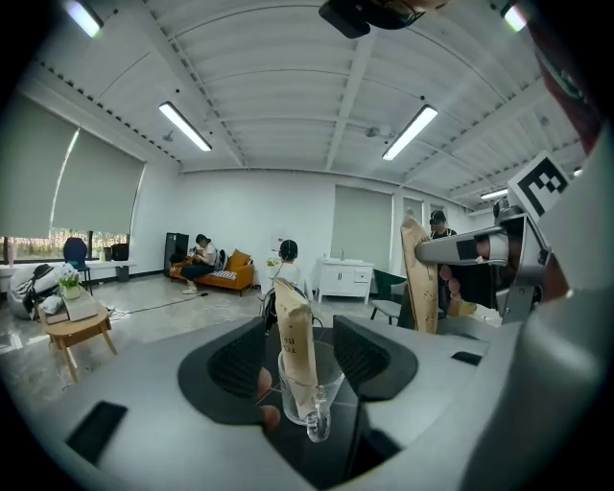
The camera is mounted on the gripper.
**Where in the image can you see an orange sofa? Return JSON.**
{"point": [233, 272]}

**Where in the image can you see a white wall? Return JSON.**
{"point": [259, 216]}

